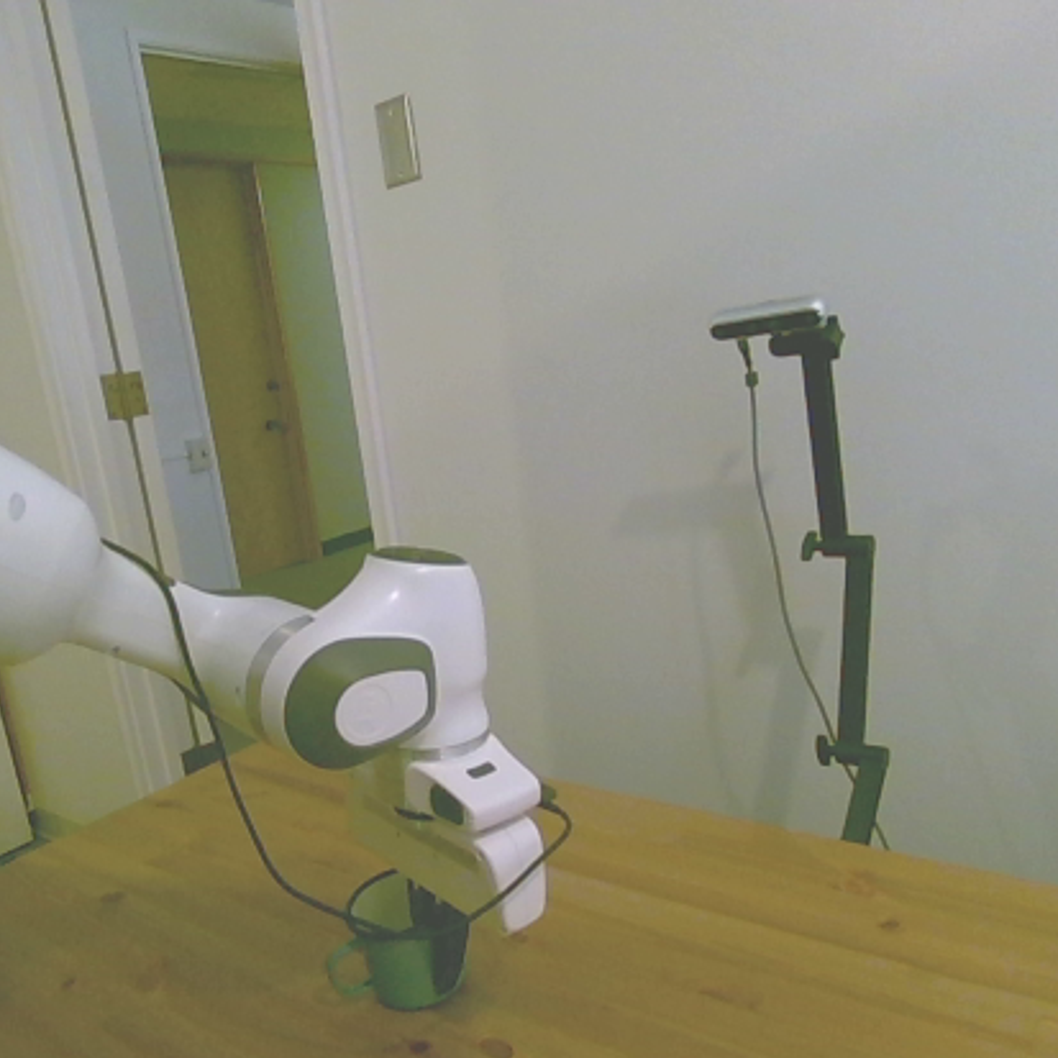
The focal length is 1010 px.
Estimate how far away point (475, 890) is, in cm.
69.6
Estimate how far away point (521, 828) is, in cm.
67.8
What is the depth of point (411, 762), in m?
0.689
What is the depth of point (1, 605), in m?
0.468
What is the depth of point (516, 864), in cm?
66.8
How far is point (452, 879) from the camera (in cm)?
71.6
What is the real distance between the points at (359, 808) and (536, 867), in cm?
17.7
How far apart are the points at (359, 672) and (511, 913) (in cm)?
19.9
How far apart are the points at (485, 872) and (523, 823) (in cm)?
4.2
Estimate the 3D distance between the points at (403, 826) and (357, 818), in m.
0.065
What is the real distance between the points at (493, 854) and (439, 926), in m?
0.128
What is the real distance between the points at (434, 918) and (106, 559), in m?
0.362
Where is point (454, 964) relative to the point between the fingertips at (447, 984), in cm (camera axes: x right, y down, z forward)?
0.6, -2.2, -1.6
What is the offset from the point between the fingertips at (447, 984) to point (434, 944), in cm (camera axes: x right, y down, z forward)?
-1.0, -3.8, -1.8
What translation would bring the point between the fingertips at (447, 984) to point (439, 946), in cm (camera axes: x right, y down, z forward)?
-0.6, -3.8, -2.3
